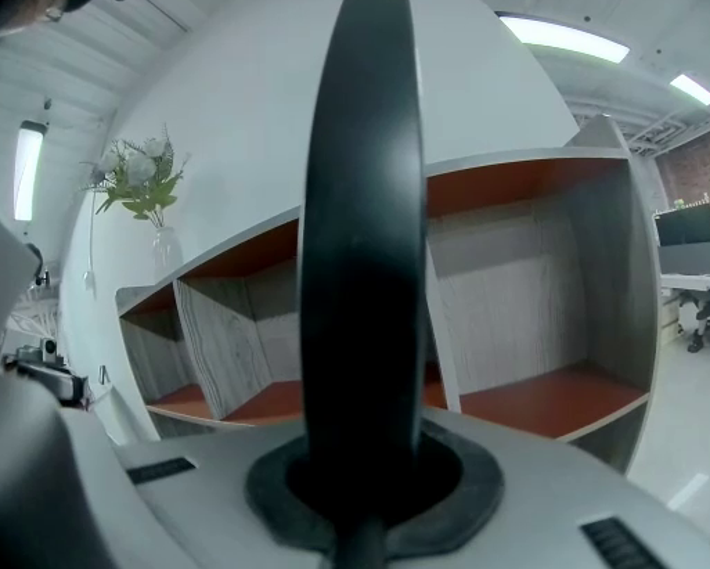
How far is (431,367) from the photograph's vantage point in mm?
264

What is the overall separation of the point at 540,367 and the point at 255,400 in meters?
0.445

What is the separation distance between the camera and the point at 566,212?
0.211 m

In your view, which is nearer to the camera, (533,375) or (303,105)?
(533,375)

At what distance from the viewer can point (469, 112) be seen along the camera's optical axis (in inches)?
9.91

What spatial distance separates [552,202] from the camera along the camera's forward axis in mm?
216

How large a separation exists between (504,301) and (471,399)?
5.91 inches

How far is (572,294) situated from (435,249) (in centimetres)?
22.4

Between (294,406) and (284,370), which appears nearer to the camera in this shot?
(294,406)

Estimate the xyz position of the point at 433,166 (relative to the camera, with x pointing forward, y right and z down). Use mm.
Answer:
(148, 61, -95)

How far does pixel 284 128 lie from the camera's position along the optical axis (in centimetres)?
34.0

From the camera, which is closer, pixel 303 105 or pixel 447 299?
pixel 447 299

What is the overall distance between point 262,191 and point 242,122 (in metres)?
0.200

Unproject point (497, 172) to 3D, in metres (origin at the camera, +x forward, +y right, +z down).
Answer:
(0.148, 0.123, -0.101)

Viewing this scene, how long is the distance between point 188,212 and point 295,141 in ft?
0.998

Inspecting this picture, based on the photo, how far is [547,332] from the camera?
228 mm

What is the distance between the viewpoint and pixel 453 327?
0.267m

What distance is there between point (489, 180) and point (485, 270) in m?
0.130

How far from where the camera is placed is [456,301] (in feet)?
0.870

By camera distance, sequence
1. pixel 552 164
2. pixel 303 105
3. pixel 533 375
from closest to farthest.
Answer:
pixel 552 164
pixel 533 375
pixel 303 105

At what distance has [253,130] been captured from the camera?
14.17 inches

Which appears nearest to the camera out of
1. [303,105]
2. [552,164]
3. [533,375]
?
[552,164]

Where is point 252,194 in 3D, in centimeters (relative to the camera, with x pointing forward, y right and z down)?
(35.9, -19.1, -16.6)
